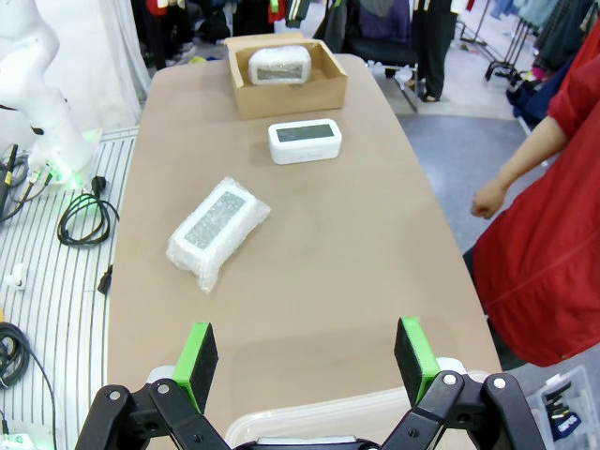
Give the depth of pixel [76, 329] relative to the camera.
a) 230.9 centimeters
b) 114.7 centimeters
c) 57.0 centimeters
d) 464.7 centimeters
c)
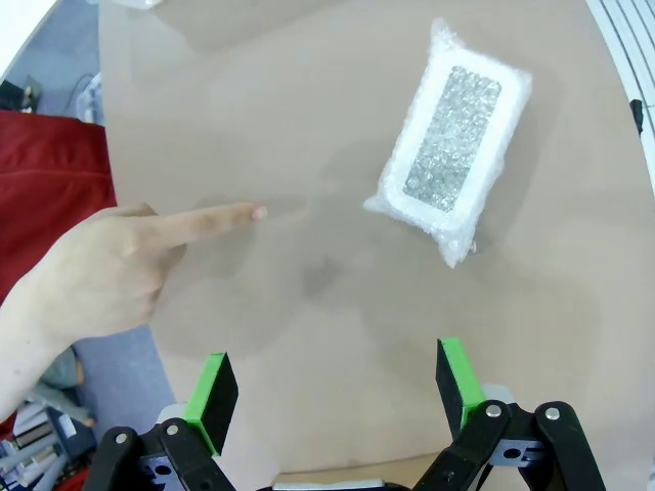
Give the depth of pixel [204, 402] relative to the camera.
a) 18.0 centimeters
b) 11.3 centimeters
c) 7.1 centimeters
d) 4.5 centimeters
b)
